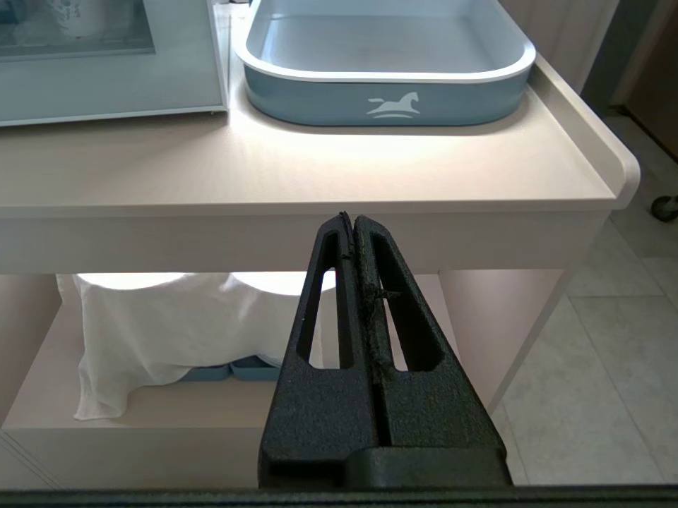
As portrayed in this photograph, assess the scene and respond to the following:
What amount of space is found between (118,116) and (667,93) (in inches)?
95.26

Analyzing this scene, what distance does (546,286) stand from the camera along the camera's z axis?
21.53 inches

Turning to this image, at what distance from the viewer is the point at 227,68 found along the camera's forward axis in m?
0.516

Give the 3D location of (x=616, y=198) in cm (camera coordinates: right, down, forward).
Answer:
(25.1, -5.0, 42.9)

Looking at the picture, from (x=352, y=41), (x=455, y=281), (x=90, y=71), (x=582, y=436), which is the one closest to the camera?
(x=90, y=71)

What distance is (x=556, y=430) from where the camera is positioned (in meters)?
1.202

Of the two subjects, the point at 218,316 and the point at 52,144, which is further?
the point at 218,316

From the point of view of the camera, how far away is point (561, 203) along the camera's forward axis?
43.1 cm

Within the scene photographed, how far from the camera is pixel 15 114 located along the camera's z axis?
0.462 meters

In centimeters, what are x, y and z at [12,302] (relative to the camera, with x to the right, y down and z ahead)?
(-57.4, 8.5, 77.2)

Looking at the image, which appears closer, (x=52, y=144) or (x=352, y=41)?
(x=52, y=144)

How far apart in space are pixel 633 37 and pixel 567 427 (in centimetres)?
187.3

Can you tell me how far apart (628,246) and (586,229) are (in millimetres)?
1441

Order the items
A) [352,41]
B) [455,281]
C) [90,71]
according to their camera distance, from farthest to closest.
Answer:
1. [455,281]
2. [352,41]
3. [90,71]

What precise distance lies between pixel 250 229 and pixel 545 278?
1.148 ft

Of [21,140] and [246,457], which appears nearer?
[21,140]

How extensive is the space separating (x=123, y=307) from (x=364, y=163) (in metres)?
0.448

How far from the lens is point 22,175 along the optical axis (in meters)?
0.429

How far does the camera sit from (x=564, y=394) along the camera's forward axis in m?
1.274

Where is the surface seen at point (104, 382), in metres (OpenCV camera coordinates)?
(-0.397, 0.217, 0.752)

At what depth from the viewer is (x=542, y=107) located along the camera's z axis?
0.539 meters

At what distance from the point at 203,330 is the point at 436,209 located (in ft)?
1.462

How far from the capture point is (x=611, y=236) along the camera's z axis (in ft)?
5.592
